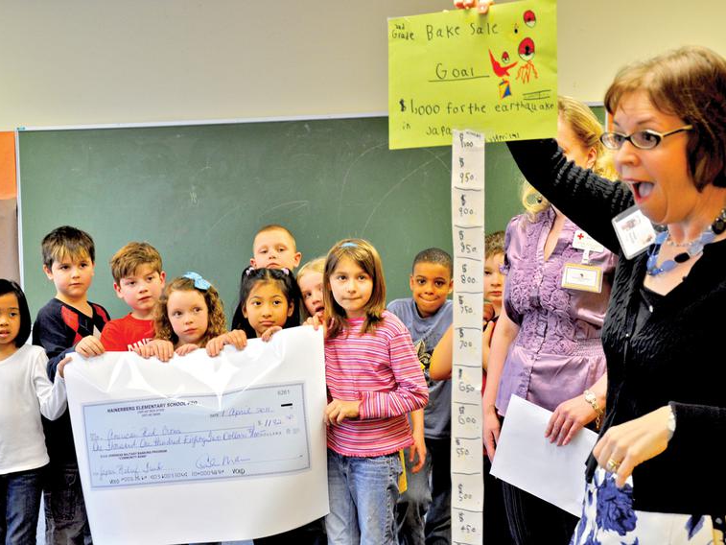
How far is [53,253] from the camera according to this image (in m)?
2.80

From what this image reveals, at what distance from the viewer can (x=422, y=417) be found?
8.13 feet

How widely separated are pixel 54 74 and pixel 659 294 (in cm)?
452

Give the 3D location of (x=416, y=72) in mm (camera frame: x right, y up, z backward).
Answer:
(116, 431, -1436)

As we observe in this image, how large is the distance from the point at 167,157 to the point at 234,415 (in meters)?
2.43

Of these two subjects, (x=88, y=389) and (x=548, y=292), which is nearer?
(x=548, y=292)

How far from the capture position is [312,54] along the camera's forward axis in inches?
161

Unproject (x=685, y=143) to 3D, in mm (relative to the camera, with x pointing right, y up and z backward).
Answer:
(484, 194, -989)

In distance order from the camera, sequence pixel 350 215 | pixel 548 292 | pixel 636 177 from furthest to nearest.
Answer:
pixel 350 215 → pixel 548 292 → pixel 636 177

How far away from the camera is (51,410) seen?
2.43m

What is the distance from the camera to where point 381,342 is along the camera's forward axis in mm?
2208

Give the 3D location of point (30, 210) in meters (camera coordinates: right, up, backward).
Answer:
(-2.16, 0.40, -4.39)

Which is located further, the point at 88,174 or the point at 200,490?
the point at 88,174

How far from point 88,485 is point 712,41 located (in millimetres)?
3630

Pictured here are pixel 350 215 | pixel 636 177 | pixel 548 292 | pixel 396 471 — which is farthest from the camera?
pixel 350 215

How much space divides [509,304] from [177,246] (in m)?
2.75

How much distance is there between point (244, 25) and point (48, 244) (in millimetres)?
2029

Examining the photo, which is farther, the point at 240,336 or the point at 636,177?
the point at 240,336

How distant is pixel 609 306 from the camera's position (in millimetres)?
1199

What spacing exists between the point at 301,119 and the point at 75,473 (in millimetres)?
2309

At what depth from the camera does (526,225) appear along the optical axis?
1970mm

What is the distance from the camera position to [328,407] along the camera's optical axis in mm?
2185

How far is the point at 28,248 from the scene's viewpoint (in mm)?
4416
